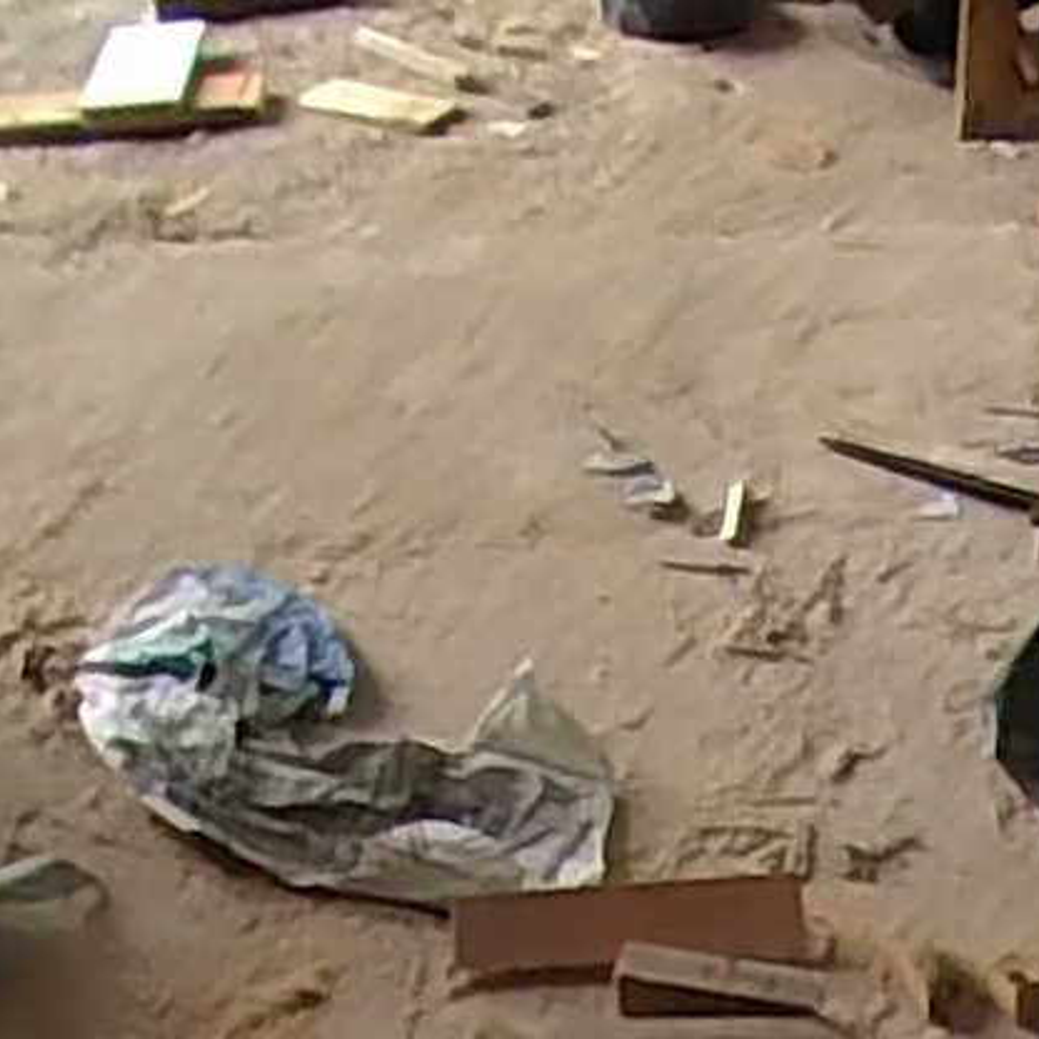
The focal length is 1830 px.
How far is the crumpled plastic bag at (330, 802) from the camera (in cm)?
103.7
